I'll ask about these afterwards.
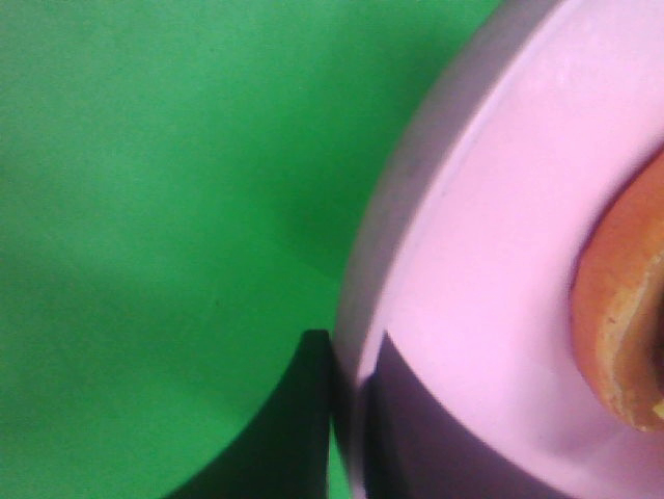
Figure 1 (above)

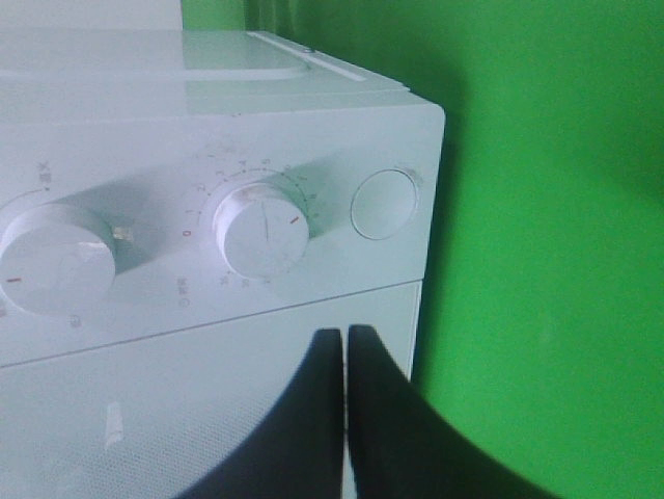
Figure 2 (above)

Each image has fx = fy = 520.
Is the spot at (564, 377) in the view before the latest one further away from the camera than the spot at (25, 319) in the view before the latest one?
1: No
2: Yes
1

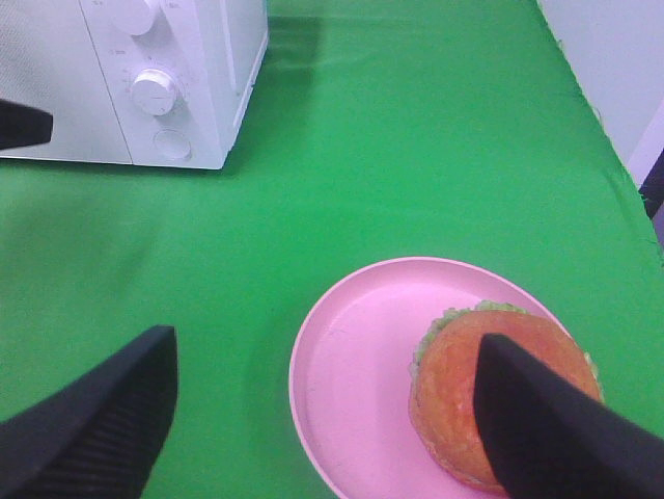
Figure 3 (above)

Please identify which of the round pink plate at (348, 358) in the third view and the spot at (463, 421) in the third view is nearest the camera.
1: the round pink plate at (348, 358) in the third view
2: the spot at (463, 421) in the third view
2

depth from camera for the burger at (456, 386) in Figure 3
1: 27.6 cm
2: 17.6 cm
1

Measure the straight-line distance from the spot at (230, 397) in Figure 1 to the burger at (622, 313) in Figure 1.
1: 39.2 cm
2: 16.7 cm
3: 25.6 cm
2

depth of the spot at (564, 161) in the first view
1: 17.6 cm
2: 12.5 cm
2

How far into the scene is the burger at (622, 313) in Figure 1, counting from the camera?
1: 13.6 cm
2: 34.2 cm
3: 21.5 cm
1

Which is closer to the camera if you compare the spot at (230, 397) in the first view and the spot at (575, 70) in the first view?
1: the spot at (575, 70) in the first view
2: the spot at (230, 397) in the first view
1

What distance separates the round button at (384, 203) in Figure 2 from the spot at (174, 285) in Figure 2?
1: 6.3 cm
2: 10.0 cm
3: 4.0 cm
2

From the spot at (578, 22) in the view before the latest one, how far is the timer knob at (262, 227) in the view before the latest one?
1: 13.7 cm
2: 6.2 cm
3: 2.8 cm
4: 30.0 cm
1

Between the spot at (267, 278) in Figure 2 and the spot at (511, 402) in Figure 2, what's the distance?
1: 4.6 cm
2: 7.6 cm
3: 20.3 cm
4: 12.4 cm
4

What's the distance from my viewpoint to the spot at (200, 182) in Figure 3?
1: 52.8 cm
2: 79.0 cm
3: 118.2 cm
1

